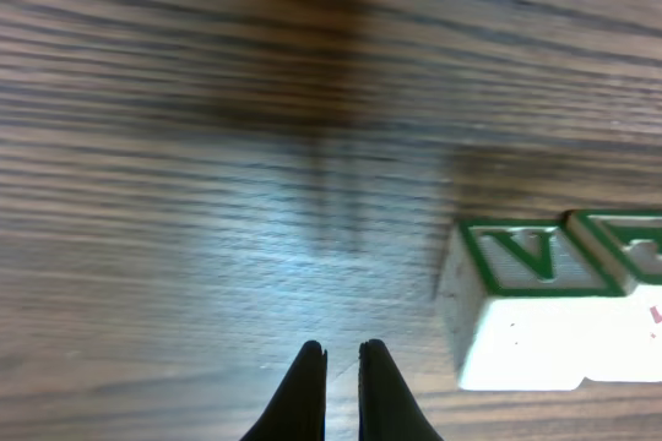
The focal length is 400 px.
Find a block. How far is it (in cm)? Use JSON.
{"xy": [522, 288], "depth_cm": 8.3}
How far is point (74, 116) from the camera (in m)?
0.088
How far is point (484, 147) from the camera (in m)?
0.093
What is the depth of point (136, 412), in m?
0.149
